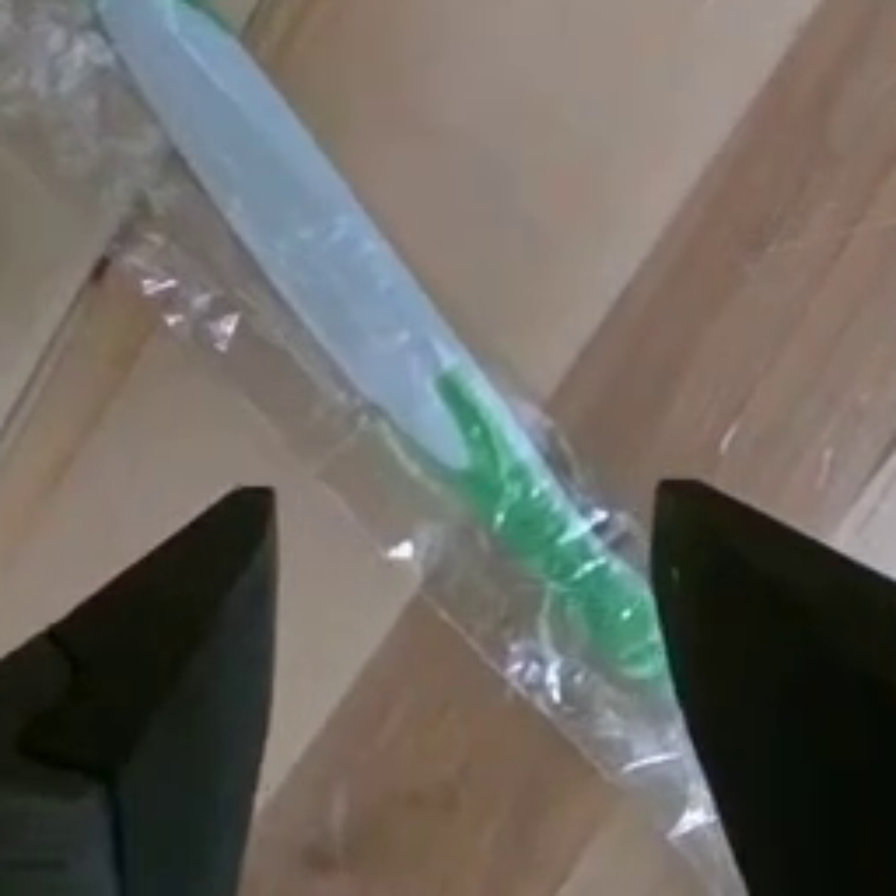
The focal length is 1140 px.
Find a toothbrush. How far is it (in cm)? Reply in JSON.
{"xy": [239, 138], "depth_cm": 11.2}
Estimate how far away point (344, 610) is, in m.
0.137
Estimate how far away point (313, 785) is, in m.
0.144
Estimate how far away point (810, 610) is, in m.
0.076
